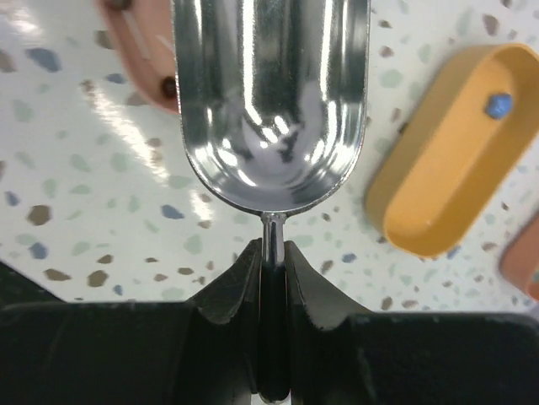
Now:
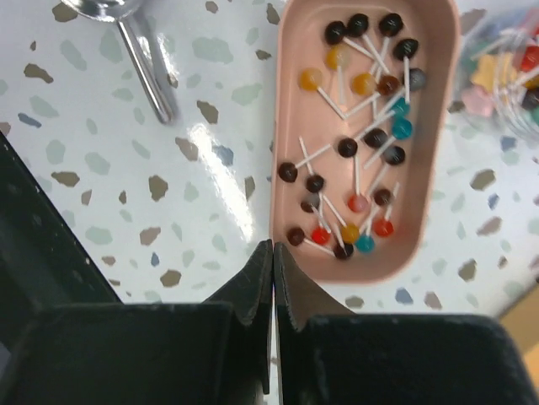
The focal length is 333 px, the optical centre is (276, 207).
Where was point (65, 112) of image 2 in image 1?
out of view
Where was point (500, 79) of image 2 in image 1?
out of view
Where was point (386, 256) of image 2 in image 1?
hidden
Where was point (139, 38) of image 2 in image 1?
out of view
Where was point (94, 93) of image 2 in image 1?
out of view
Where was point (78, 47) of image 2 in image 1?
out of view
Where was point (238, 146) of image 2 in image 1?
[58, 45]
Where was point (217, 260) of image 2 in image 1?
[84, 182]
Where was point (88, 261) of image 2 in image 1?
out of view
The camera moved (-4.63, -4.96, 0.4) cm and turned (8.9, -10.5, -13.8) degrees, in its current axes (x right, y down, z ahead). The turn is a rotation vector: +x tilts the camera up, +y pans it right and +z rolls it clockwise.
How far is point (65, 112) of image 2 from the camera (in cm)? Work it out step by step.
Same point in image 1: out of view, so can't triangulate
Depth by eye ≈ 23.3 cm
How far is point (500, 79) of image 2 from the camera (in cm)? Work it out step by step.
Same point in image 1: out of view, so can't triangulate
Depth by eye ≈ 19.6 cm
